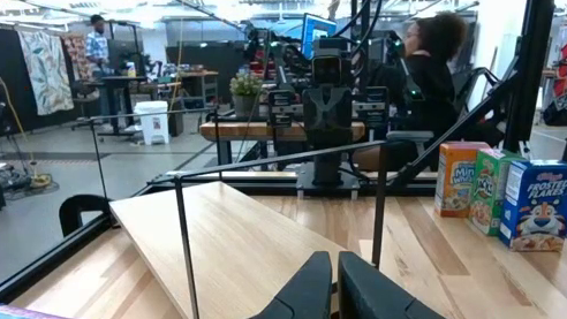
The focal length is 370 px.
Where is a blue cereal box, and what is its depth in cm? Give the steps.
Pixel: (543, 180)
Edges: (532, 250), (545, 161)
Span in the image = sqrt((545 - 532)**2 + (250 - 161)**2) = 90 px
Physical span ~ 12.8 cm
Depth = focal length * physical span / span in the image = 370 * 12.8 / 90 = 52.6 cm
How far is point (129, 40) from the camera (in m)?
4.929
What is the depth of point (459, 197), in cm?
64.3
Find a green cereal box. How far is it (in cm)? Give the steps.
Pixel: (493, 160)
Edges: (476, 225), (501, 150)
Span in the image = sqrt((501 - 476)**2 + (225 - 150)**2) = 79 px
Physical span ~ 12.7 cm
Depth = focal length * physical span / span in the image = 370 * 12.7 / 79 = 59.5 cm
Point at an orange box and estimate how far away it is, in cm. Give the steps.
Pixel: (458, 151)
Edges: (457, 217), (465, 141)
Span in the image = sqrt((465 - 457)**2 + (217 - 141)**2) = 76 px
Physical span ~ 13.1 cm
Depth = focal length * physical span / span in the image = 370 * 13.1 / 76 = 63.8 cm
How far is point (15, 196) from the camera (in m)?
3.571
